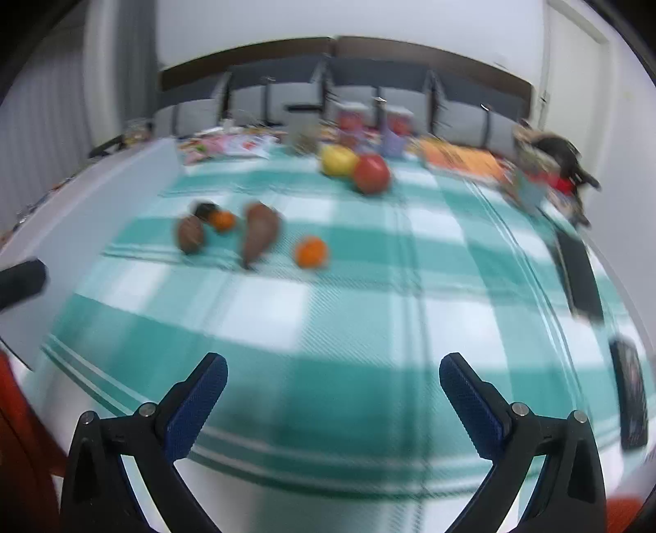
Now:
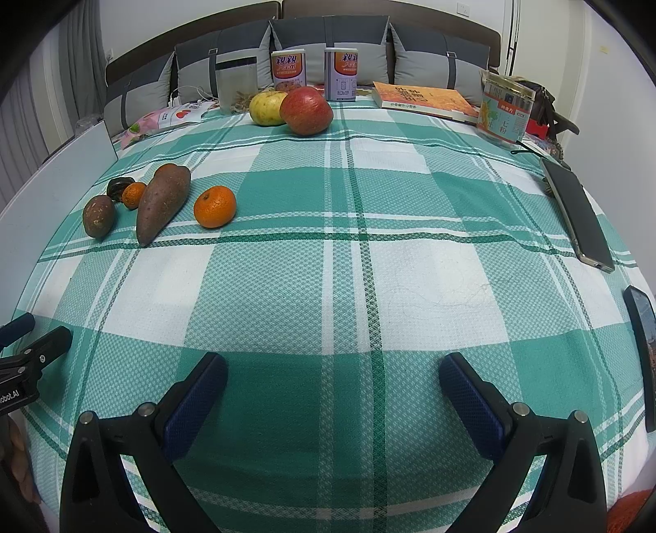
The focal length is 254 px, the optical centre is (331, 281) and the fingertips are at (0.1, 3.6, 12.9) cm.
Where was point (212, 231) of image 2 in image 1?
[308, 272]
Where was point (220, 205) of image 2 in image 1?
[317, 254]
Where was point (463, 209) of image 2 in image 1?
[485, 271]
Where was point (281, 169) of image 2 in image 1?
[355, 226]
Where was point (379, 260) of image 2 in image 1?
[427, 305]
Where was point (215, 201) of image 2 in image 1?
[314, 250]
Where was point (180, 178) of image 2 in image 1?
[276, 222]
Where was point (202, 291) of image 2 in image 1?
[309, 318]
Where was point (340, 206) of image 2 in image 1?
[400, 263]
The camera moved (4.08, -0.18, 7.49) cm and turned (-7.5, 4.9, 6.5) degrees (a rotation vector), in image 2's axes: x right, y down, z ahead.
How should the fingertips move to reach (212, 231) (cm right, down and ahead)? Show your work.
Same point in image 1: (308, 272)
Lens distortion: too large to triangulate
Estimated depth ≈ 16.8 cm
Right of the camera ≈ -8.7 cm
Down from the camera ≈ -3.7 cm
Offset = (right, down, depth) − fingertips = (-8.7, -3.7, 16.8) − (0.1, 3.6, 12.9) = (-8.8, -7.3, 3.9) cm
Would the fingertips close on that exact spot? no
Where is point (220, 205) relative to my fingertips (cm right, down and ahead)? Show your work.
Same point in image 1: (317, 254)
Lens distortion: too large to triangulate
Estimated depth ≈ 15.8 cm
Right of the camera ≈ -7.7 cm
Down from the camera ≈ -5.3 cm
Offset = (right, down, depth) − fingertips = (-7.7, -5.3, 15.8) − (0.1, 3.6, 12.9) = (-7.8, -8.9, 2.9) cm
Would the fingertips close on that exact spot? no
